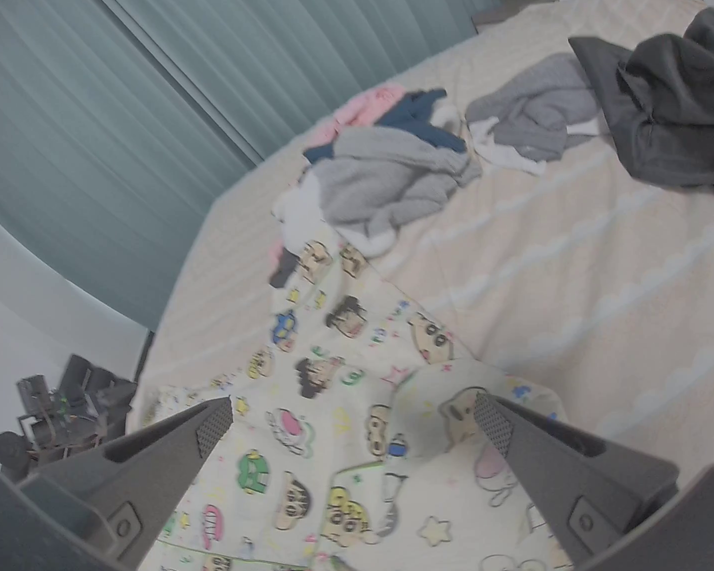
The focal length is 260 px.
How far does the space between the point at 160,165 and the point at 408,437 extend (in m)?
1.536

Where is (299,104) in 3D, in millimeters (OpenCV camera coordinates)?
(-262, -835, 1017)

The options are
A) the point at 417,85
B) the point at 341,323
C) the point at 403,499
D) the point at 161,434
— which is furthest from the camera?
the point at 417,85

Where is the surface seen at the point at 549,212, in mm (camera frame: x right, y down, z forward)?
(195, -71, 221)

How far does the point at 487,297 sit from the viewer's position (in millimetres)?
215

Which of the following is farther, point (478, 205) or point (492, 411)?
point (478, 205)

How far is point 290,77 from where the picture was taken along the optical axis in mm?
923

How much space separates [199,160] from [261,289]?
1.114 m

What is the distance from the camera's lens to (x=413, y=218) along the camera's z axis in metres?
0.311

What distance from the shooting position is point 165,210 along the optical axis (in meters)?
1.211

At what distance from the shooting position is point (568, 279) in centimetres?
18.1

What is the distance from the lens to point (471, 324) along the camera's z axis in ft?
0.689

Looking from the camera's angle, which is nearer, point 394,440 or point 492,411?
point 492,411

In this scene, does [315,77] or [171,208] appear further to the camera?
[171,208]

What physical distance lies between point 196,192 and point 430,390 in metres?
1.486

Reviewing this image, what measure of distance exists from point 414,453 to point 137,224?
69.33 inches

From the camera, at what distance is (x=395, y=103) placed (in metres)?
0.326

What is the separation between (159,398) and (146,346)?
1.910 meters

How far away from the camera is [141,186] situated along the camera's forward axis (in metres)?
1.071

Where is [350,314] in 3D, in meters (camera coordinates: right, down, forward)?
(-0.006, 0.030, 0.262)

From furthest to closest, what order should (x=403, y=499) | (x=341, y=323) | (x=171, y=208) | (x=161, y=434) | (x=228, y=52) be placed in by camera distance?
(x=171, y=208)
(x=228, y=52)
(x=341, y=323)
(x=403, y=499)
(x=161, y=434)

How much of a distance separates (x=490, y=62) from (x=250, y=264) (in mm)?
771

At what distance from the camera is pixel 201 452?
0.222ft
